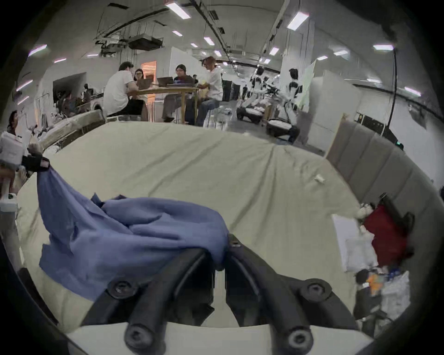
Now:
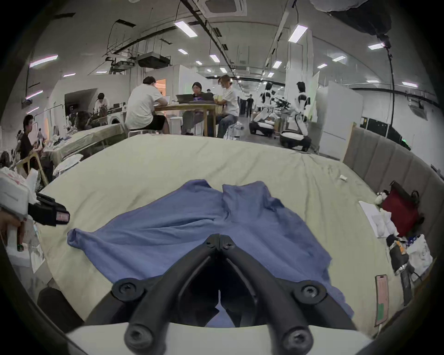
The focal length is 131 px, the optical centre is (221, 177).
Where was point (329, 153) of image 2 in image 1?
[317, 146]
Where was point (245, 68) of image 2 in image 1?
[241, 53]
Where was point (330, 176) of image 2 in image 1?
[302, 176]
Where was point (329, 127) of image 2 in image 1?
[320, 118]
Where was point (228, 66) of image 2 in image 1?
[223, 49]
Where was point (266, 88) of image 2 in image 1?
[257, 73]
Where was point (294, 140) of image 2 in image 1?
[282, 129]
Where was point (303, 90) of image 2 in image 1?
[295, 77]
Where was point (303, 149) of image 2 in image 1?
[290, 139]
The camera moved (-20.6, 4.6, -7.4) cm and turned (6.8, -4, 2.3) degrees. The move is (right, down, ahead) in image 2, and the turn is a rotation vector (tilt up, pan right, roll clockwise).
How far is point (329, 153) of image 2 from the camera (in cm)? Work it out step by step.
Match in image 1: (317, 146)
Lens distortion: too large to triangulate
Depth ≈ 233.0 cm
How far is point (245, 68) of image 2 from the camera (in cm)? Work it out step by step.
Match in image 1: (241, 53)
Lens distortion: too large to triangulate
Depth ≈ 578.0 cm
